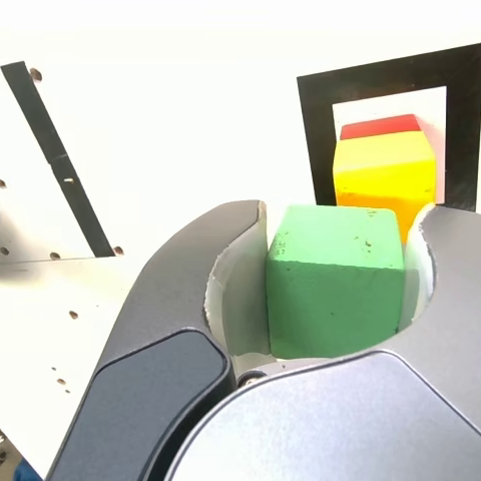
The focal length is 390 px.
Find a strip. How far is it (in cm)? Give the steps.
Pixel: (19, 79)
Edges: (12, 64), (103, 256)
Apparent size = sqrt((103 - 12)^2 + (256 - 64)^2) = 212 px
Real size ≈ 14.9 cm
Distance = focal length * real size / apparent size = 390 * 14.9 / 212 = 27.4 cm
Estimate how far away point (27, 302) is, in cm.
37.4
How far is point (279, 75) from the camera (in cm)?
22.3
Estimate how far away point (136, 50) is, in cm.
23.1
